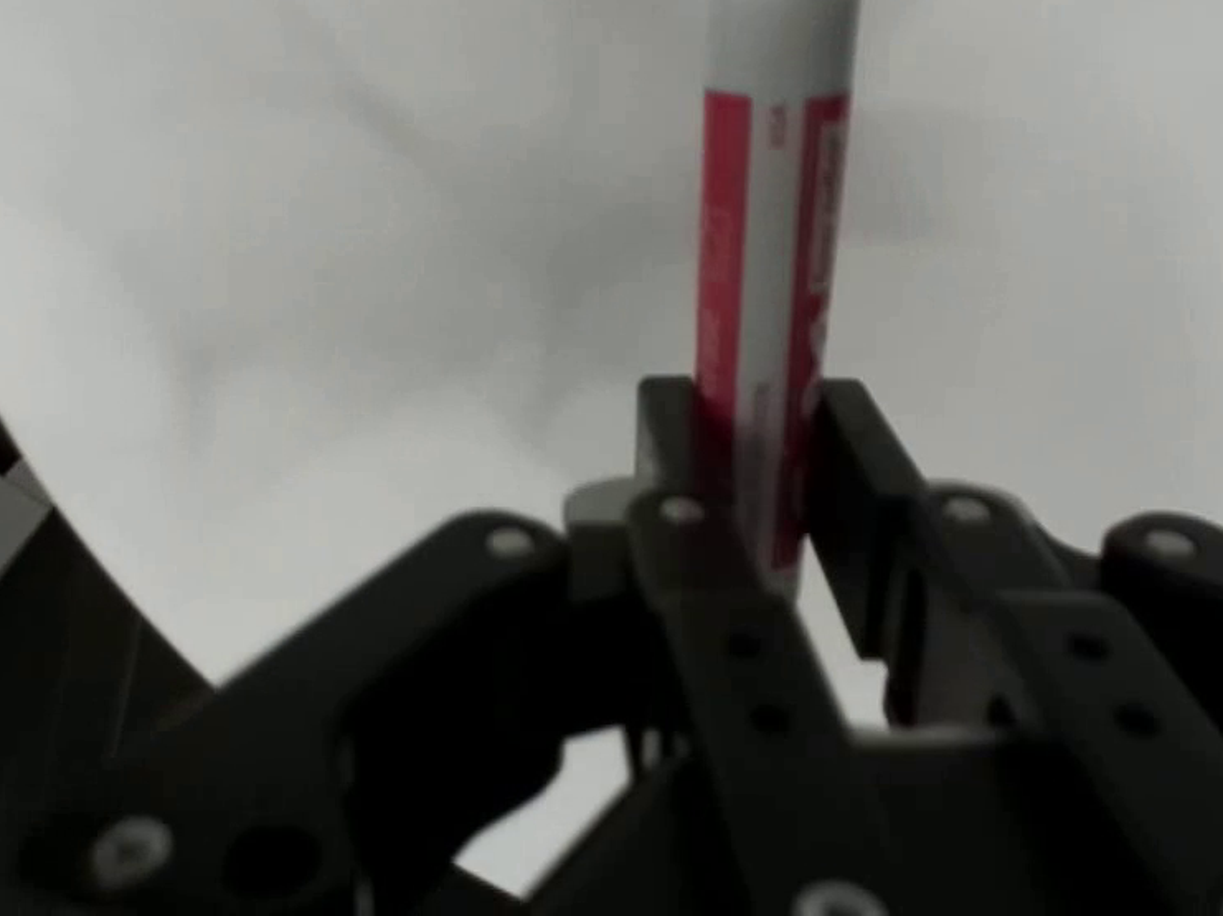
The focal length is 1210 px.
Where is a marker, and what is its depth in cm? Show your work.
Location: (769, 208)
Endpoints: (698, 257), (832, 266)
Apparent size = √((832 - 698)² + (266 - 257)²) = 134 px
Real size ≈ 1.7 cm
Distance = focal length × real size / apparent size = 1210 × 1.7 / 134 = 15.4 cm
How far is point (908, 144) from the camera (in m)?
0.279
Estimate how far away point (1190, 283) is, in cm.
28.4
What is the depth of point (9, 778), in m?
1.503
